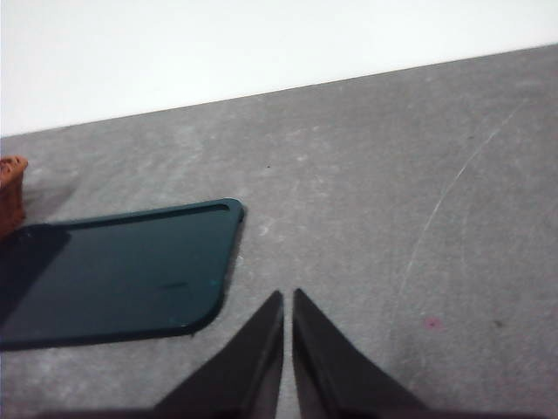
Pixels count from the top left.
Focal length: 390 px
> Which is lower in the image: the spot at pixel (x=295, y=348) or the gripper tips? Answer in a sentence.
The spot at pixel (x=295, y=348) is lower in the image.
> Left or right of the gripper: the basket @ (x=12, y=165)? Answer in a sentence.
Pretty sure it's left.
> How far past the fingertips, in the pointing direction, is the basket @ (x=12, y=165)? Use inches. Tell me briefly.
12.8 inches from the fingertips.
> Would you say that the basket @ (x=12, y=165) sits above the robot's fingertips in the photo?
Yes.
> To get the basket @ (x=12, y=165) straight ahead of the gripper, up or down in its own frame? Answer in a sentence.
You'd move down.
